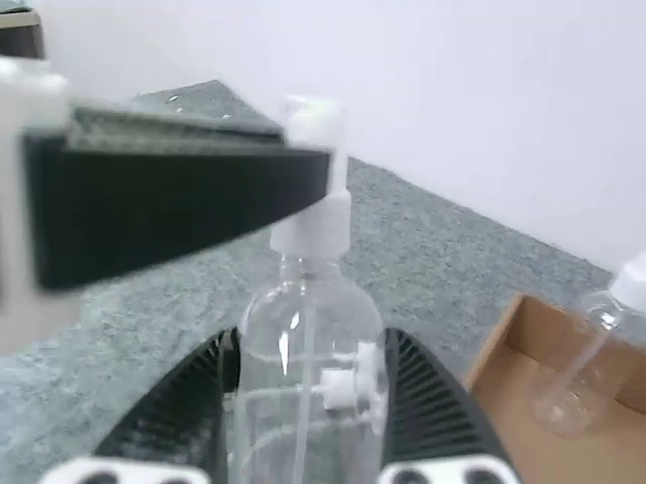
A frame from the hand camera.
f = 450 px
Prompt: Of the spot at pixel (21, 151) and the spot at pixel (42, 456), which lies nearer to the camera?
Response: I'd say the spot at pixel (21, 151).

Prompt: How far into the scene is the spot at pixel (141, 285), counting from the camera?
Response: Depth: 356 millimeters.

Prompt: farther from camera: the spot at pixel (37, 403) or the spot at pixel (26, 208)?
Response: I'd go with the spot at pixel (37, 403).

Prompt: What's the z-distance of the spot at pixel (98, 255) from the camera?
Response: It's about 65 millimeters away.

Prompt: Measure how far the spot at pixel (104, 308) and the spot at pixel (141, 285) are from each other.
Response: They're about 31 millimeters apart.

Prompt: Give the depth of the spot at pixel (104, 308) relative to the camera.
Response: Looks like 336 millimeters.

